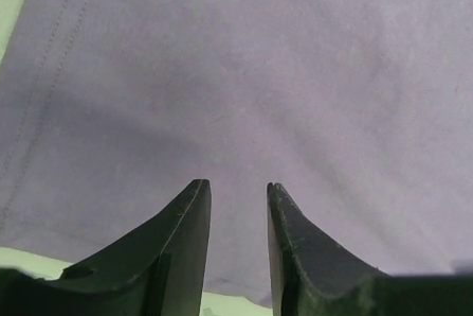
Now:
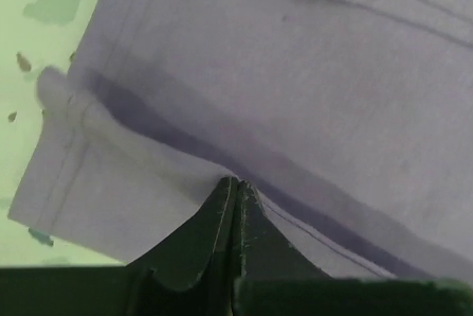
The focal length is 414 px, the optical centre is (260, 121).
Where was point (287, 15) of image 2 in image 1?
out of view
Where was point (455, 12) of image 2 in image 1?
out of view
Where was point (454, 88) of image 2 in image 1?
out of view
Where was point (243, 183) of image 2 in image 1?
on the gripper
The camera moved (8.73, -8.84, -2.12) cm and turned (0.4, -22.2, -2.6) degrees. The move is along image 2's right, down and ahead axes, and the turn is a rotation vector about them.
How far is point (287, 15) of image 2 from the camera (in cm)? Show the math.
Match in image 1: out of view, so can't triangulate
Depth ≈ 16.8 cm
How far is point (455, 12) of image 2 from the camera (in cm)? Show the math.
Match in image 1: out of view, so can't triangulate
Depth ≈ 16.3 cm
